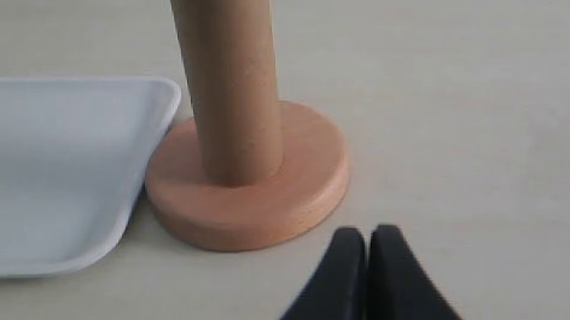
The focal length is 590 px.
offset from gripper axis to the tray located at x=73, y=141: Left by 0.207 m; down by 0.097 m
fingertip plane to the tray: 0.289 m
